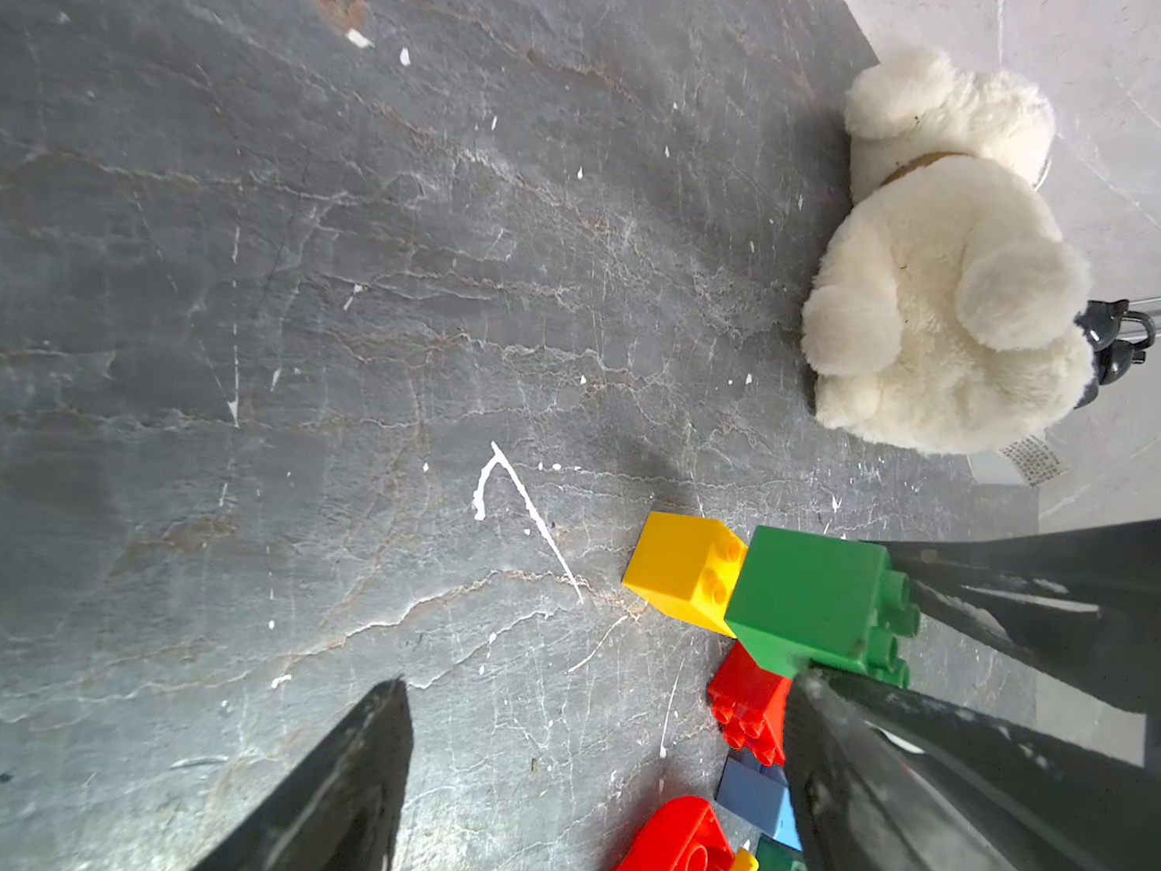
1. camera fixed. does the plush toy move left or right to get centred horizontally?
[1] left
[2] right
[1]
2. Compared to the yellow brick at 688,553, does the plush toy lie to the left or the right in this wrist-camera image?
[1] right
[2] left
[1]
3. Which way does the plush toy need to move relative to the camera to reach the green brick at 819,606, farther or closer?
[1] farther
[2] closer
[2]
